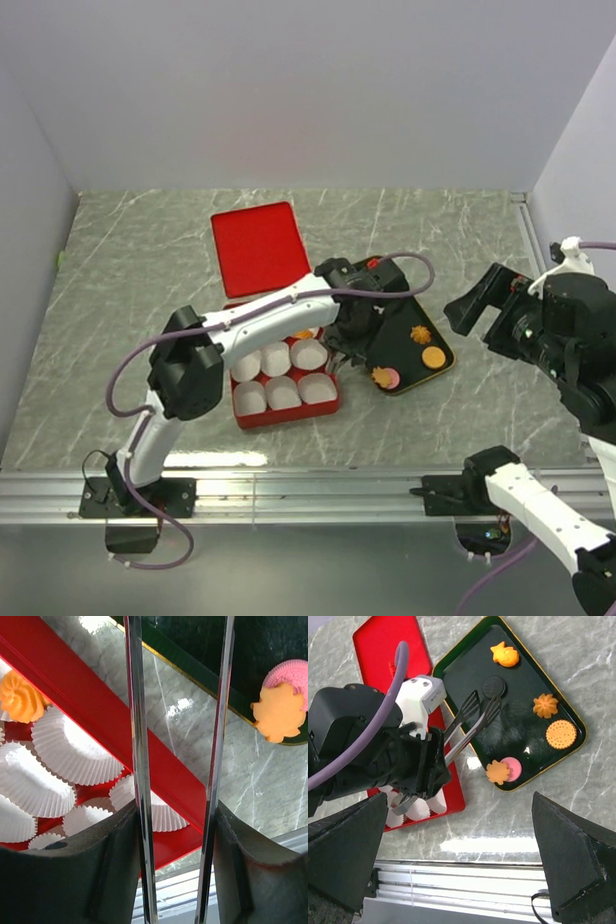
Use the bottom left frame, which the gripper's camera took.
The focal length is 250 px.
With respect to the gripper tips, the lateral displacement of the orange scalloped cookie at <279, 712> is 7.1 centimeters to the right.
From the end effector fingertips to the white pleated paper cups at <23, 785> it is 17.7 centimeters.
In the pointing direction, the distance still to close between the jaws and the orange scalloped cookie at <279, 712> is 6.9 centimeters.
